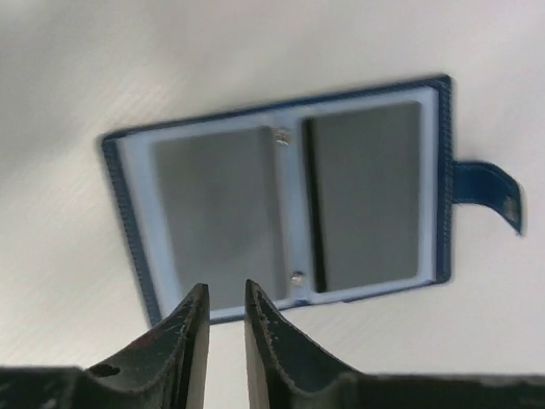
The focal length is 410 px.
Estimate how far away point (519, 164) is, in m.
0.196
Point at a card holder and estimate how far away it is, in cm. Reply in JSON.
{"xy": [321, 197], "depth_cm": 18.8}
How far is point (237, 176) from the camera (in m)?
0.183
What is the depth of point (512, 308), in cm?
22.4
